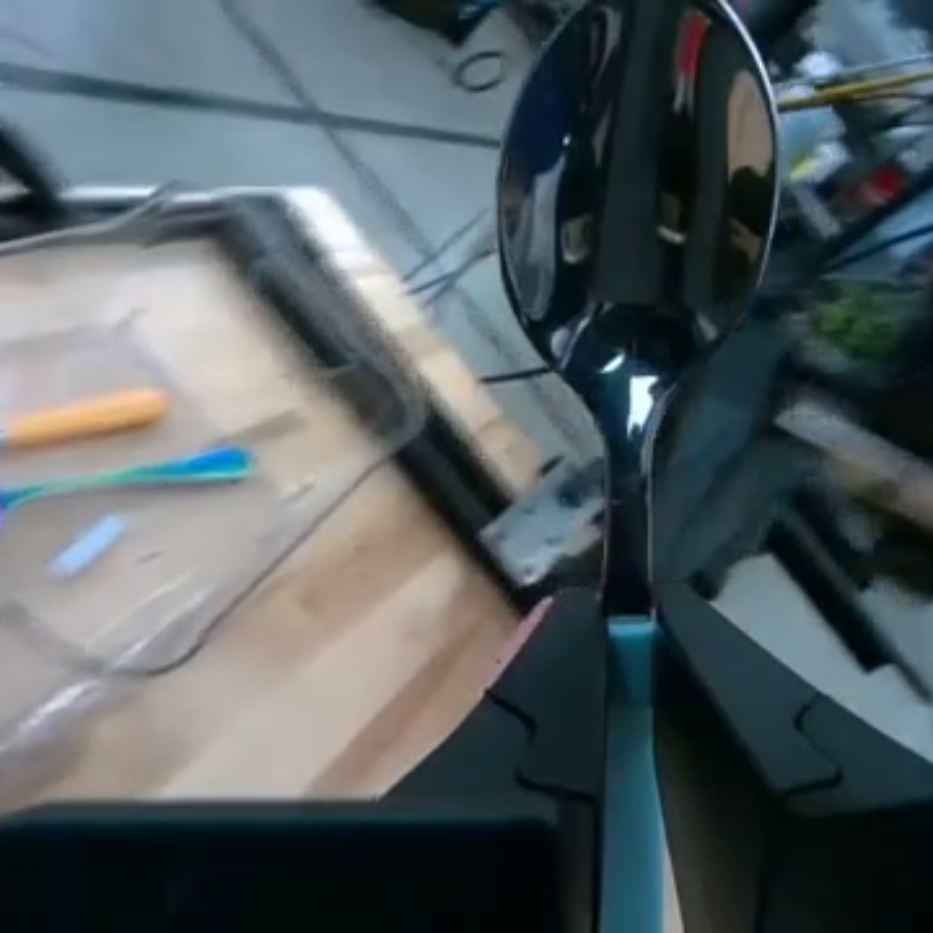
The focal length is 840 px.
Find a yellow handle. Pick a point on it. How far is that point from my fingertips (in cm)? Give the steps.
Where the fingertips would meet: pixel (627, 621), depth ≈ 11.0 cm
Yellow handle: pixel (130, 410), depth ≈ 43.4 cm
Ahead = object depth - fingertip depth = 43.4 - 11.0 = 32.4 cm
Right of the fingertips ≈ -22.7 cm
Down from the fingertips ≈ -5.2 cm
Total distance = √(ahead² + right² + down²) = √(32.4² + (-22.7)² + (-5.2)²) = 39.9 cm
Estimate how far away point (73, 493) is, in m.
0.39
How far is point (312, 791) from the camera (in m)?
0.39
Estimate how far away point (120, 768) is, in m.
0.33
